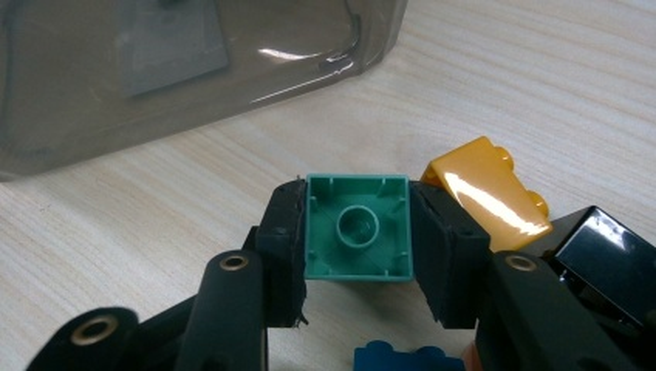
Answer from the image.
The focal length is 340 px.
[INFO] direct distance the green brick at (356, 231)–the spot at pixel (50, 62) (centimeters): 17.6
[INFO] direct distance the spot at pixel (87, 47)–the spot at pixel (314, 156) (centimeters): 13.0
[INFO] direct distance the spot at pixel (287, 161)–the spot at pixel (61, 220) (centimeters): 9.7
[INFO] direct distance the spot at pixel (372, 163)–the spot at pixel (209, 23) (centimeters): 10.5
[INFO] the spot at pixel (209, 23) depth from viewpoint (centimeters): 16.0
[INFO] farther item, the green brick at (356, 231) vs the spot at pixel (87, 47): spot at pixel (87, 47)
